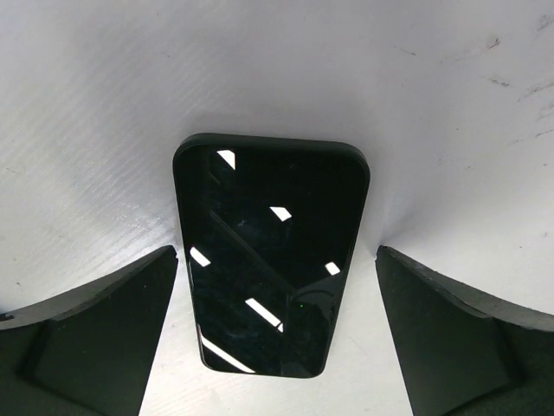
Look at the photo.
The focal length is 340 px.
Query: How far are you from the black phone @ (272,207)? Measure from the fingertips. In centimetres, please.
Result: 2.7 centimetres
